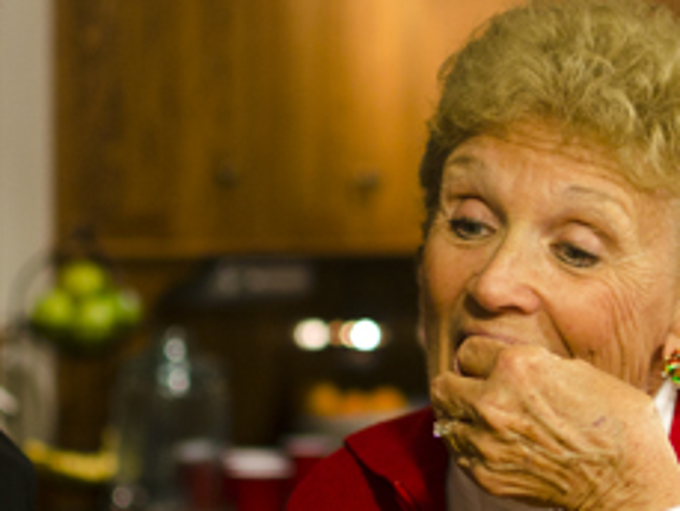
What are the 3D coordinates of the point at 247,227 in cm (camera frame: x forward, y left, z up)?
(459, 23, 7)

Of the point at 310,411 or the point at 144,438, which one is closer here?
the point at 144,438

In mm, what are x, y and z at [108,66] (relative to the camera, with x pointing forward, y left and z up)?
(4433, 553, 451)

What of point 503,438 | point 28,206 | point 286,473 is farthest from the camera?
point 28,206

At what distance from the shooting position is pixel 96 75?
444 cm

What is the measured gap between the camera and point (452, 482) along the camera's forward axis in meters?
1.29

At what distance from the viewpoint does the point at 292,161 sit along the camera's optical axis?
4.71 m

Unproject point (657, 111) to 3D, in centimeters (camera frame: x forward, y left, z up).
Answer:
(119, -21, 9)

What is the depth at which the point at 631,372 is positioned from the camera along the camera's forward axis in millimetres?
1202

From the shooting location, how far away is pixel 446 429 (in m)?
1.12

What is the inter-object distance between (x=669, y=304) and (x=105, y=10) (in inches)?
133

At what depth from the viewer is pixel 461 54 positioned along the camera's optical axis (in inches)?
50.3

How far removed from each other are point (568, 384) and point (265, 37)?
359cm

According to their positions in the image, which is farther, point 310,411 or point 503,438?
point 310,411

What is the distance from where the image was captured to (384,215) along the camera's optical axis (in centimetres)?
504

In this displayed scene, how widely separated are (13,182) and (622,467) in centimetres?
345

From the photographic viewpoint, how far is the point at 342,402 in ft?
15.8

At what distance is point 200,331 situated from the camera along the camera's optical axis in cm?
466

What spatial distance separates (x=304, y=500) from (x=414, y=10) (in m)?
3.86

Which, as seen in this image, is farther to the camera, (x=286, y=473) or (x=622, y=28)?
(x=286, y=473)

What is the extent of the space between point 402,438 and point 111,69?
10.5ft

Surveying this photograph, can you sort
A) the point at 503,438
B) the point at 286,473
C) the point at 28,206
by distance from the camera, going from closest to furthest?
the point at 503,438
the point at 286,473
the point at 28,206

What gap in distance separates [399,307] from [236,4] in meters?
1.12
